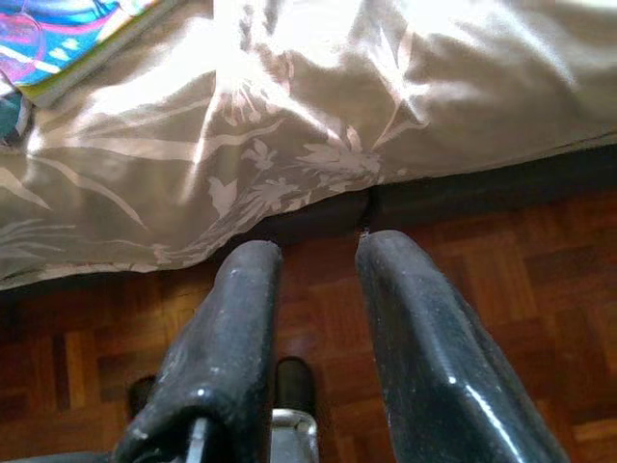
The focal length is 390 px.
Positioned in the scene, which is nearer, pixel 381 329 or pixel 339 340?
pixel 381 329

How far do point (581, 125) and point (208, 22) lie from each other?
0.321 meters

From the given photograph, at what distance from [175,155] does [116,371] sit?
58.5 cm

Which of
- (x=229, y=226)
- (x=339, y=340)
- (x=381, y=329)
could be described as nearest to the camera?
(x=381, y=329)

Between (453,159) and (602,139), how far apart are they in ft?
0.533

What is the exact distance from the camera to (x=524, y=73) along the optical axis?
0.962 ft

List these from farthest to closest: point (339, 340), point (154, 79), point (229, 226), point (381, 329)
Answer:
point (339, 340), point (229, 226), point (154, 79), point (381, 329)

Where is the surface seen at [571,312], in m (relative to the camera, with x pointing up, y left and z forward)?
(-0.155, -0.476, 0.699)

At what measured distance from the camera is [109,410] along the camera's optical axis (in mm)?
706

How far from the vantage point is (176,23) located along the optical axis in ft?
0.865

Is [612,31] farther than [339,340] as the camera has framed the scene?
No

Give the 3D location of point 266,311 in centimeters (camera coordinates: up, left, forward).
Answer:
(-1.5, 0.7, 6.7)

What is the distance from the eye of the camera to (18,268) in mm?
417

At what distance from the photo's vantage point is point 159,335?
0.713 meters

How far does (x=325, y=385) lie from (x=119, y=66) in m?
0.590

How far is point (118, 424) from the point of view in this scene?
0.697 metres

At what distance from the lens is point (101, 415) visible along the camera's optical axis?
70.6 cm

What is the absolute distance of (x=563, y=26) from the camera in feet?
0.905

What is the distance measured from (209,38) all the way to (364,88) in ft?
0.370

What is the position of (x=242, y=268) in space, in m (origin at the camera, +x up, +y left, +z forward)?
(-0.008, 0.013, 0.076)

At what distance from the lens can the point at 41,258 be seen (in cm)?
39.7

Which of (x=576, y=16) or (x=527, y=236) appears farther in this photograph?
(x=527, y=236)

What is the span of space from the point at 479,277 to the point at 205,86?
0.620 meters
